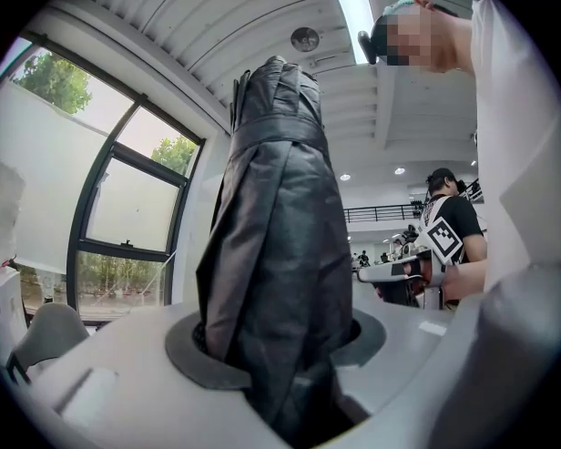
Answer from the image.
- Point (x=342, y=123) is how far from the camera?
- About 162 cm from the camera.
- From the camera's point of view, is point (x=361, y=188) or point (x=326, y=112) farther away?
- I think point (x=361, y=188).
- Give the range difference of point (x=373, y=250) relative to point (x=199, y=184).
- 707 cm farther.
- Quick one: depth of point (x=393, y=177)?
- Around 622 cm.
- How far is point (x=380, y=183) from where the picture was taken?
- Looks like 705 cm.
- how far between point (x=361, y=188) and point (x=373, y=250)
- Straight line: 433 cm.
